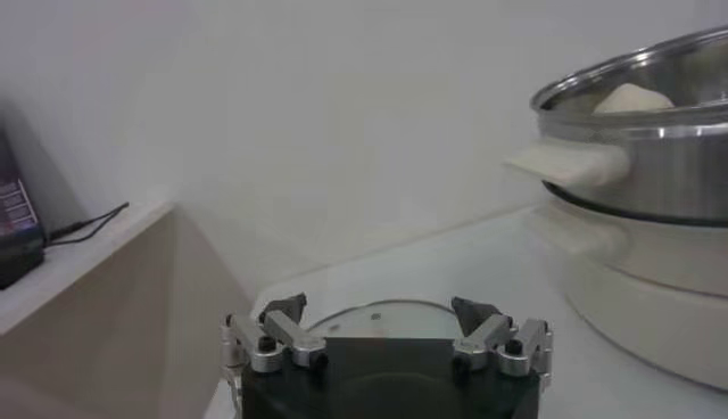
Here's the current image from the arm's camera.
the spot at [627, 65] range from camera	15.4 inches
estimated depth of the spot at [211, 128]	23.2 inches
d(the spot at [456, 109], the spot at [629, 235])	14.2 inches
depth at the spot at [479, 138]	23.3 inches
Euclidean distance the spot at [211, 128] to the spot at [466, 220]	17.6 inches
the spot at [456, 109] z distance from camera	22.7 inches
